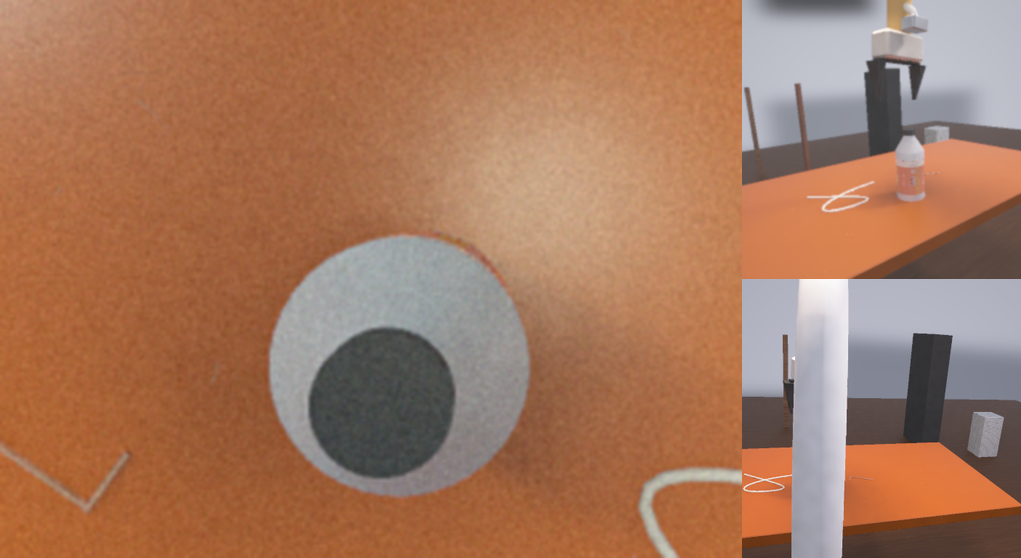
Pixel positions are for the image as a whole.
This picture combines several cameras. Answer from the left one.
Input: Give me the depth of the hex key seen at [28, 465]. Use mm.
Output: It's about 383 mm away.
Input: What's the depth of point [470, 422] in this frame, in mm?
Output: About 231 mm from the camera.
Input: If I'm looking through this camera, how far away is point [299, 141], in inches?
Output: It's about 14.4 in away.
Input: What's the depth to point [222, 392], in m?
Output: 0.376 m.
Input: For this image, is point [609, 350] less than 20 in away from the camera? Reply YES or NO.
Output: YES
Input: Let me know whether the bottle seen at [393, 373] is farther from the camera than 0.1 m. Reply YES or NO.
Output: YES
